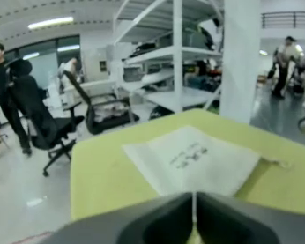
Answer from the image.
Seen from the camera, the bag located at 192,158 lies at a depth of 12.3 inches.
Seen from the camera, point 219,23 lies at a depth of 41.0 inches.
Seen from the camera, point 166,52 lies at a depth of 35.7 inches.
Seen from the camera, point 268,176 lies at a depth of 8.3 inches.
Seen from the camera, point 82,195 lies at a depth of 10.6 inches.
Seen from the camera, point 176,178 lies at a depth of 10.7 inches.
